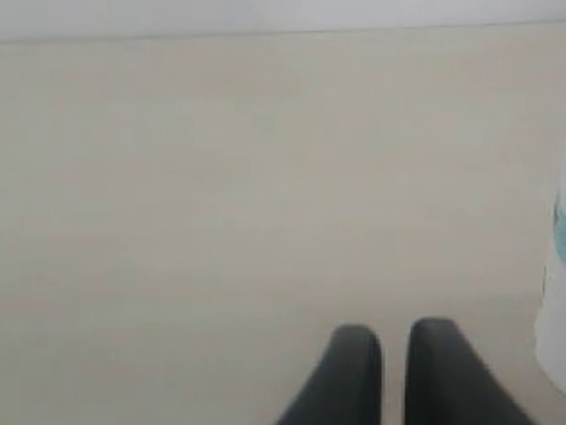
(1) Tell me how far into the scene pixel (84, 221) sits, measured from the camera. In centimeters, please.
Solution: 47.5 cm
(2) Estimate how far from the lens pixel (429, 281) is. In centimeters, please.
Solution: 41.0 cm
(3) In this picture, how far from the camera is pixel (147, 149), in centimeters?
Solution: 53.2 cm
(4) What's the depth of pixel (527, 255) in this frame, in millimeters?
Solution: 418 mm
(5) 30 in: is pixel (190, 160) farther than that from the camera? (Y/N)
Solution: N
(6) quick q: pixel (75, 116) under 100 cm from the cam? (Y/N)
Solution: Y
